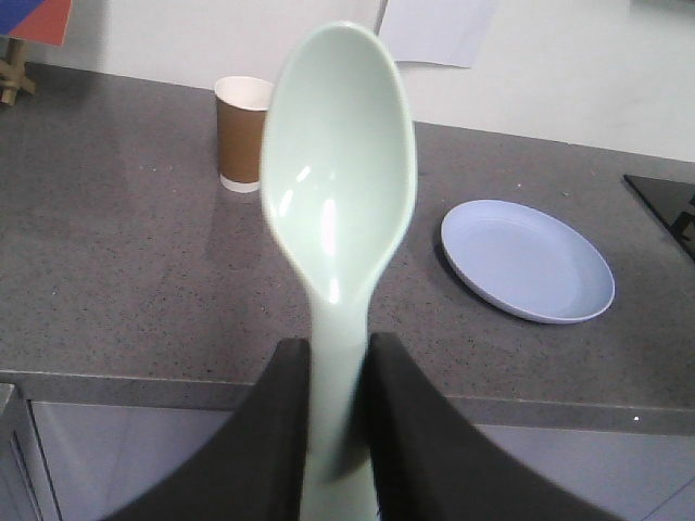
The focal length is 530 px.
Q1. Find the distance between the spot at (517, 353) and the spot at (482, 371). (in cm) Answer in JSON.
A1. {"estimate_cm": 5.6}

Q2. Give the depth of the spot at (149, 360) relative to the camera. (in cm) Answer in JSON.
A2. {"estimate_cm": 49.8}

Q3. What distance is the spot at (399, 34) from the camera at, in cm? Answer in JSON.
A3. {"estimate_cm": 85.2}

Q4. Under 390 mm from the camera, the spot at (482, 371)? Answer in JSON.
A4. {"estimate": false}

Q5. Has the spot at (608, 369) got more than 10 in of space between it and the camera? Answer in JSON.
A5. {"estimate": true}

